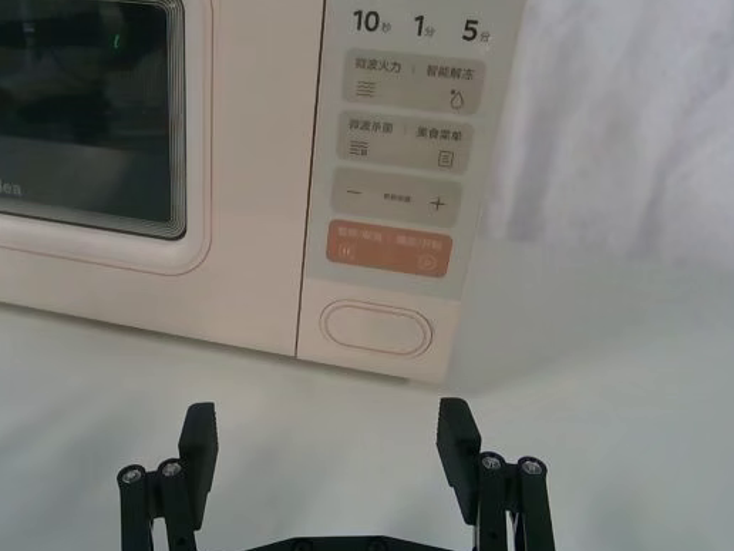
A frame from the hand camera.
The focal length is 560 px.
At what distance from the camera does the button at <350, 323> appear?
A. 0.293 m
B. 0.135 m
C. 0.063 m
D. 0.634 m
A.
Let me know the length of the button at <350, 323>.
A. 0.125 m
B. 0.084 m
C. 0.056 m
C.
